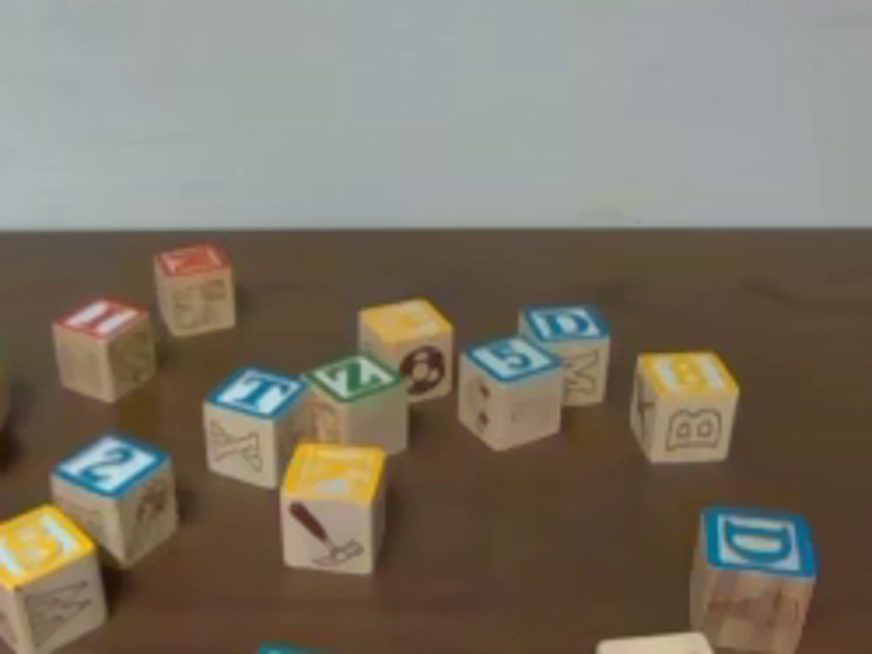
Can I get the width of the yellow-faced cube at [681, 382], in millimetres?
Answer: Around 37 millimetres across.
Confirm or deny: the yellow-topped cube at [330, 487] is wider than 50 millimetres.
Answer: No.
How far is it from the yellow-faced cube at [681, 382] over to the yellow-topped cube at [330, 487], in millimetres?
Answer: Roughly 143 millimetres.
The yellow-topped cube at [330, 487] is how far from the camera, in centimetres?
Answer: The camera is 37 centimetres from the yellow-topped cube at [330, 487].
